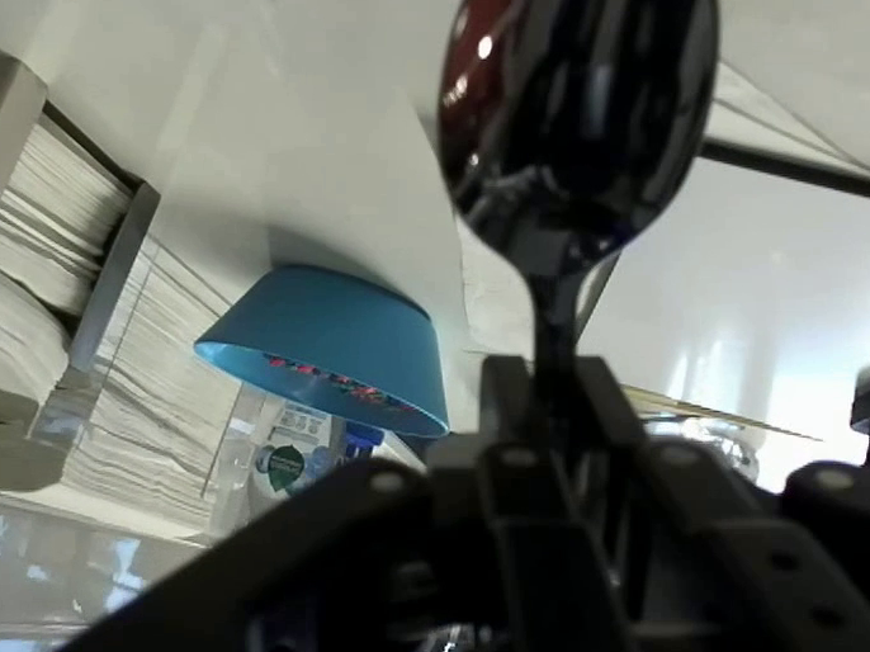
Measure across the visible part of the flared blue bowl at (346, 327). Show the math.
Real size ≈ 13.4 cm
Edges: (234, 306), (441, 380)
Size in pixels = √((441 − 234)² + (380 − 306)²) = 220 px
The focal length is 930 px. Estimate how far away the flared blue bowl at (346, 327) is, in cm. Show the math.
Depth = focal length × real size ÷ size in pixels = 930 × 13.4 ÷ 220 = 56.6 cm
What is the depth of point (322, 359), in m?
0.519
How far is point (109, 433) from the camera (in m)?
0.648
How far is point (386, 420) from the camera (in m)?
0.654
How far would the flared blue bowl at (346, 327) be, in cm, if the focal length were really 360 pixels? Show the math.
Depth = focal length × real size ÷ size in pixels = 360 × 13.4 ÷ 220 = 21.9 cm
